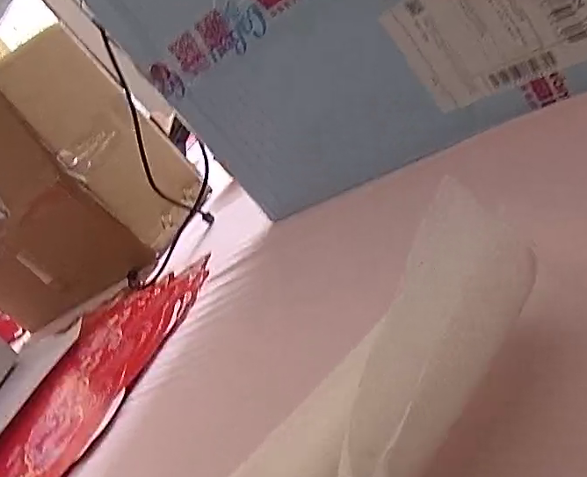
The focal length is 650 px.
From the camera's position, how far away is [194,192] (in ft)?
2.517

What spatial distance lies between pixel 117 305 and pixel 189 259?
0.118 m

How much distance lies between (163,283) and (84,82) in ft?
0.850

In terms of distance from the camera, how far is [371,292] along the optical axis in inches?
12.74

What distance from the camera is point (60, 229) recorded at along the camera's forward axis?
737mm

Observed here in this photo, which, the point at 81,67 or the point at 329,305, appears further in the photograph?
the point at 81,67

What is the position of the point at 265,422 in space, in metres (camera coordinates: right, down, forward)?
(-0.013, 0.084, 0.294)

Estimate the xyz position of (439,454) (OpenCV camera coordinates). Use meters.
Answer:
(0.048, 0.070, 0.204)

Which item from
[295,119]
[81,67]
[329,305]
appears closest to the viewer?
[329,305]

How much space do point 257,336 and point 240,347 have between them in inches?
0.50

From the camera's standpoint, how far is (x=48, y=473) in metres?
0.430

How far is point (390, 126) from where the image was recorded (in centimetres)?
41.6

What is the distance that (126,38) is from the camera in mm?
455

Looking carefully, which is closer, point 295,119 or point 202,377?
point 202,377

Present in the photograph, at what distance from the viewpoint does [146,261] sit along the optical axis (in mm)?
719

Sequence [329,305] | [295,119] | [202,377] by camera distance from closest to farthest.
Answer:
[329,305] < [202,377] < [295,119]

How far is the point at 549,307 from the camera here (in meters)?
0.224

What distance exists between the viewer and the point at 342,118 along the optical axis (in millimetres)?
428

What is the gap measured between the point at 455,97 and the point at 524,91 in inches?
1.66

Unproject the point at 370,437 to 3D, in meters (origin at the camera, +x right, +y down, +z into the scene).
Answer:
(0.017, 0.043, 0.139)

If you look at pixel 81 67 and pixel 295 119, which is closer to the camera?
pixel 295 119

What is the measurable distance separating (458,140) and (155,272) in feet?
1.252

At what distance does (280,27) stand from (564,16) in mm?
172
